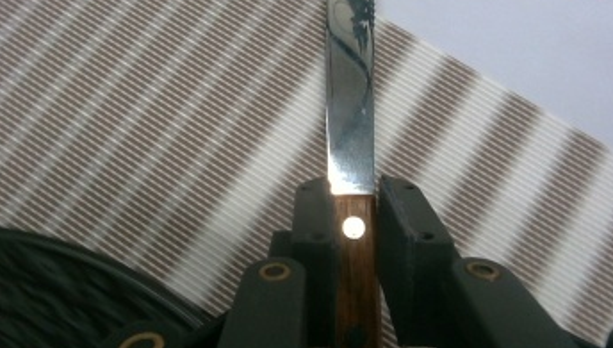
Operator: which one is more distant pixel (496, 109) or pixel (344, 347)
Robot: Between pixel (344, 347) and pixel (496, 109), the one that lies farther from the camera is pixel (496, 109).
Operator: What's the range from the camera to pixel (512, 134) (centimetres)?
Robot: The camera depth at pixel (512, 134) is 11.8 centimeters.
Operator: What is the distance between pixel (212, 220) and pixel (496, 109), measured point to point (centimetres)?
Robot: Pixel (212, 220) and pixel (496, 109) sit about 9.3 centimeters from each other.
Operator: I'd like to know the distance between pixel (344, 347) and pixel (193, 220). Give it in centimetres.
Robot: Between pixel (344, 347) and pixel (193, 220), the distance is 5.6 centimeters.
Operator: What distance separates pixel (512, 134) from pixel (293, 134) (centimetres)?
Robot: A straight line from pixel (512, 134) to pixel (293, 134) would be 6.8 centimeters long.
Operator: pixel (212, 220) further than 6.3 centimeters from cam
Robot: Yes.
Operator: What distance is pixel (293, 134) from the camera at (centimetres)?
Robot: Judging by eye, pixel (293, 134) is 11.8 centimeters from the camera.
